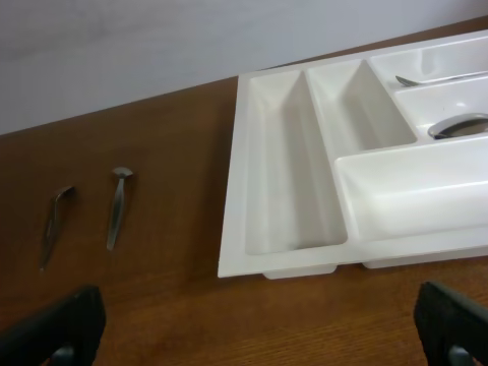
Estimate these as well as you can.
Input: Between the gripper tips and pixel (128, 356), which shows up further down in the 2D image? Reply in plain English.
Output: In the 2D image, pixel (128, 356) appears further down.
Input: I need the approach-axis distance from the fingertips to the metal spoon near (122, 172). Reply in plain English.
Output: Projected onto the approach axis, the distance from the fingertips to the metal spoon near (122, 172) comes to 303 millimetres.
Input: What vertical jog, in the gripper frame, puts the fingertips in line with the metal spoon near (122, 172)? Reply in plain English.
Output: The up/down move of the end effector in its own frame that lines it up with the metal spoon near (122, 172) is 95 millimetres down.
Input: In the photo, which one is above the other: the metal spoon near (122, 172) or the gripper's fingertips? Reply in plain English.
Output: In the photo, the metal spoon near (122, 172) is above the gripper's fingertips.
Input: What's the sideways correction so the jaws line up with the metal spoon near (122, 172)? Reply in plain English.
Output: The left/right displacement of the metal spoon near (122, 172) relative to the tool tip is 175 millimetres to the left.
